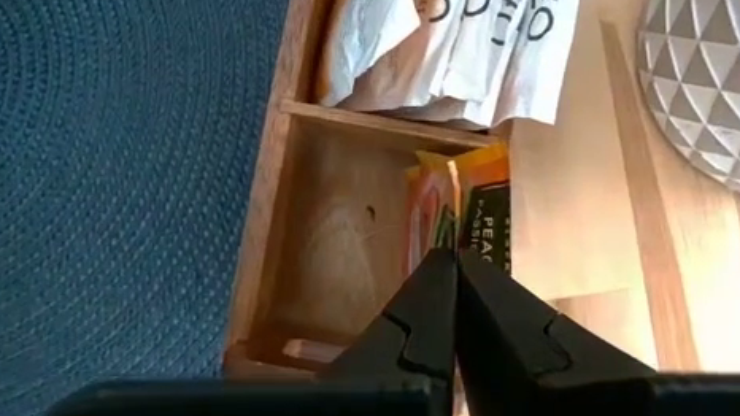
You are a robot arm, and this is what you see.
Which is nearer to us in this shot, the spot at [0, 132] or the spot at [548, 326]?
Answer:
the spot at [548, 326]
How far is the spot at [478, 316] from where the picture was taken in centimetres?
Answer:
about 7.9 cm
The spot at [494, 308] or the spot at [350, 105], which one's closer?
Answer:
the spot at [494, 308]
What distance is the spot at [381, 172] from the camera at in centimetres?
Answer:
about 20.4 cm
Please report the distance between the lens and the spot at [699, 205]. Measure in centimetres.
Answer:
about 20.3 cm
